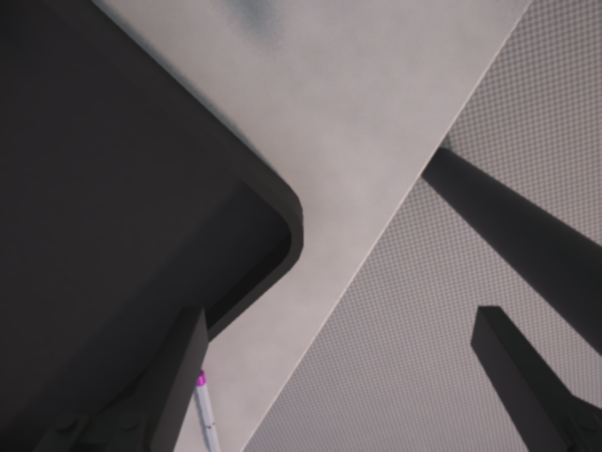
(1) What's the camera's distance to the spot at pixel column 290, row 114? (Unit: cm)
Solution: 19.6 cm
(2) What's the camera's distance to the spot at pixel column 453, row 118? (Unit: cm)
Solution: 19.7 cm
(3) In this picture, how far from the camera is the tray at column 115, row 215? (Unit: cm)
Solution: 21.2 cm
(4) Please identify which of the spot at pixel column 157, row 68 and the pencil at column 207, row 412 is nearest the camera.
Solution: The spot at pixel column 157, row 68
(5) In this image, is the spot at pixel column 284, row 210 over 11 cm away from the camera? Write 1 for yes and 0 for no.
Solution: 1
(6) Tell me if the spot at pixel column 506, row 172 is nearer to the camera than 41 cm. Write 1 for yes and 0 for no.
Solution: 0
